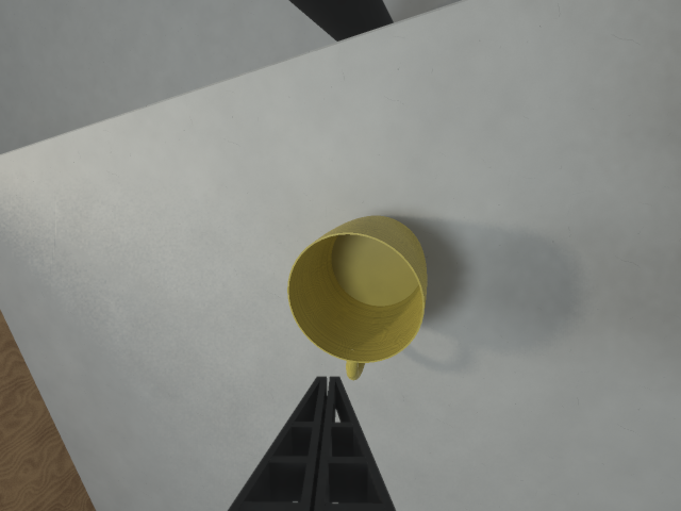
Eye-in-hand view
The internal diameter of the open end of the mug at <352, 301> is 9.7 centimeters.
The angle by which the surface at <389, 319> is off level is 85°.
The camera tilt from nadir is 24°.
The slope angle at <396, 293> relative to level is 0°.
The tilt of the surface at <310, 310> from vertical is 1°.
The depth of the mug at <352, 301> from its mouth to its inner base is 8.5 centimeters.
